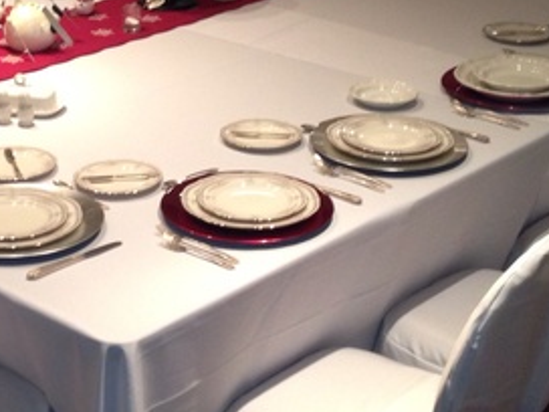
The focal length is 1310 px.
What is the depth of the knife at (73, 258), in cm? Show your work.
Edge pixels: (26, 278), (119, 240)
Actual size parallel to the image plane ~ 14.4 cm
Size in pixels = sqrt((119 - 26)**2 + (278 - 240)**2) = 100 px
Distance from the camera = focal length * actual size / size in pixels = 1310 * 14.4 / 100 = 188.6 cm
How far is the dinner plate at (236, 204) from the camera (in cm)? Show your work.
Edge pixels: (159, 209), (334, 209)
Actual size parallel to the image plane ~ 25.9 cm
Size in pixels = 334 - 159 = 175 px
Distance from the camera = focal length * actual size / size in pixels = 1310 * 25.9 / 175 = 193.9 cm
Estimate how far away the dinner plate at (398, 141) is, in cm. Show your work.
Edge pixels: (309, 141), (469, 148)
Actual size parallel to the image plane ~ 26.3 cm
Size in pixels = sqrt((469 - 309)**2 + (148 - 141)**2) = 160 px
Distance from the camera = focal length * actual size / size in pixels = 1310 * 26.3 / 160 = 215.3 cm
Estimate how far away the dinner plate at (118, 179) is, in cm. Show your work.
Edge pixels: (72, 179), (164, 180)
Actual size parallel to the image plane ~ 14.9 cm
Size in pixels = sqrt((164 - 72)**2 + (180 - 179)**2) = 92 px
Distance from the camera = focal length * actual size / size in pixels = 1310 * 14.9 / 92 = 212.2 cm
